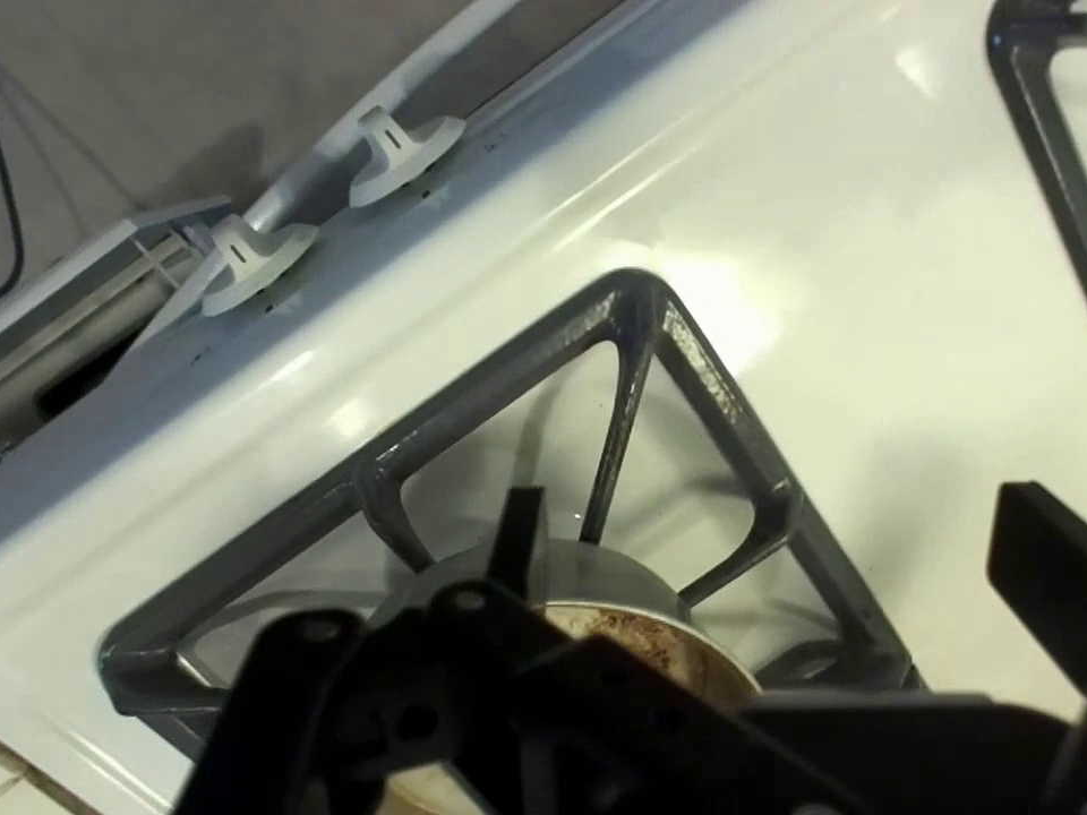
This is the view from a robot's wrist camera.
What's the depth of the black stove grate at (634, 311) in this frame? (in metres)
0.299
